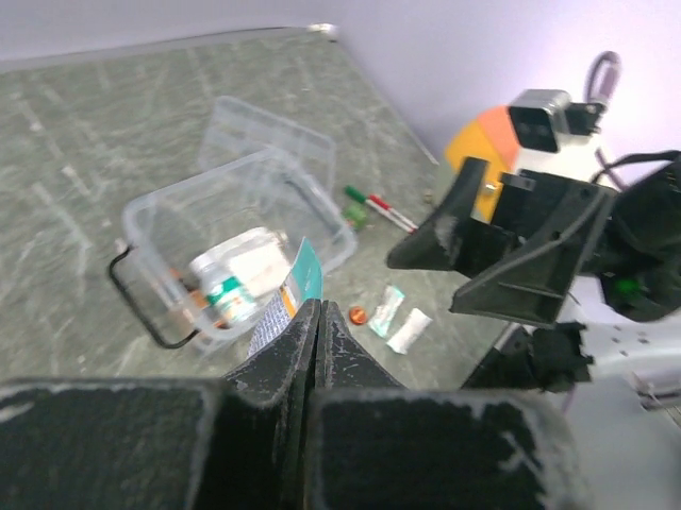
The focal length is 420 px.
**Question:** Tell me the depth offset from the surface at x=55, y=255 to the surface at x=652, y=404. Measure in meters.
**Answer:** 0.339 m farther.

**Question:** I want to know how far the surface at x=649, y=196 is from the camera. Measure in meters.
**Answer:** It's roughly 0.309 m from the lens.

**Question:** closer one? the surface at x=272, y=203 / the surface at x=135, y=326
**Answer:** Should be the surface at x=135, y=326.

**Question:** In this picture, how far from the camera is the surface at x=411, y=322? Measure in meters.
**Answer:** It's roughly 0.630 m from the lens.

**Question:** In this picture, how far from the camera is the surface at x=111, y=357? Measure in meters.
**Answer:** 0.436 m or so.

